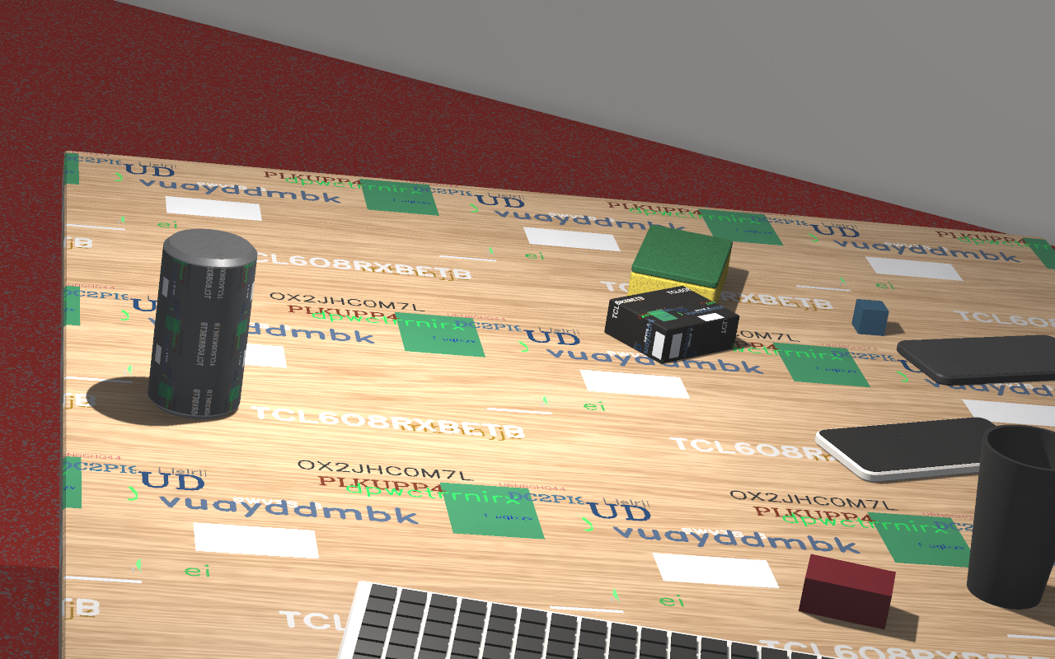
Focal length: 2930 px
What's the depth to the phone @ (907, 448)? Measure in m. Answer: Roughly 2.18 m from the viewpoint.
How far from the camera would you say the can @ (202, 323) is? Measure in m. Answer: Roughly 2.04 m from the viewpoint.
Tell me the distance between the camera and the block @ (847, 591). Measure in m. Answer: Its depth is about 1.91 m.
